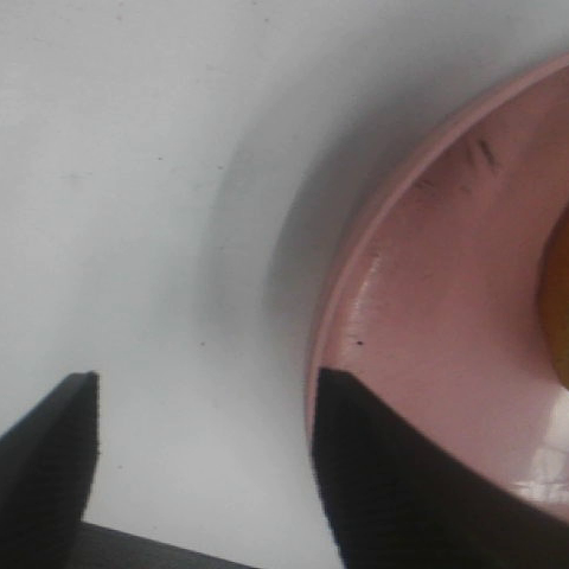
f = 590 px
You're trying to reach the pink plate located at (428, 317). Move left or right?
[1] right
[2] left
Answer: 1
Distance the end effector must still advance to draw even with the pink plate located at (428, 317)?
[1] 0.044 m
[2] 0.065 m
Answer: 2
